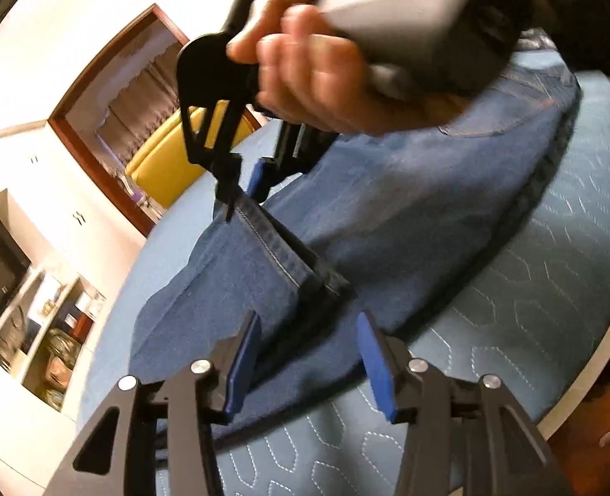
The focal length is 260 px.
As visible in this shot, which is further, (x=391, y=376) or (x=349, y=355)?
(x=349, y=355)

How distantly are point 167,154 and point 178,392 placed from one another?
174.3cm

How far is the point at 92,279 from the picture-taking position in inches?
57.64

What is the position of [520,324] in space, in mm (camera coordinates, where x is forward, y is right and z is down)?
(102, 120, 42)

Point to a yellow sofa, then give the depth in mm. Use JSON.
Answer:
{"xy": [173, 163], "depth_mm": 1488}

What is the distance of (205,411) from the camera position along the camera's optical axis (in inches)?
2.40

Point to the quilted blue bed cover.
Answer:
(541, 313)

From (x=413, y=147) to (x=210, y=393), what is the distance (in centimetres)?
29.2

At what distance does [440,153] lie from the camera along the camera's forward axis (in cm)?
22.5

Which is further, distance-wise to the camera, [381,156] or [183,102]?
[381,156]

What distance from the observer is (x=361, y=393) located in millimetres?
132

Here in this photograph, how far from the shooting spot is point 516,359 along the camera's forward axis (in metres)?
0.091

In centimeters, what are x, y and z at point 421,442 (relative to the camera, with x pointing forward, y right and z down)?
(4.4, 2.7, 4.6)

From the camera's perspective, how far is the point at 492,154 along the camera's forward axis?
0.593 feet

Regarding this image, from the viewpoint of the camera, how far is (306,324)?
17.1 cm

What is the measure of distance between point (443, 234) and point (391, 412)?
13.5 cm

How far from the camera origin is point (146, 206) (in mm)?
2479

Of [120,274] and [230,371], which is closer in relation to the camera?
[230,371]

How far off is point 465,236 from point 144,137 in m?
4.216
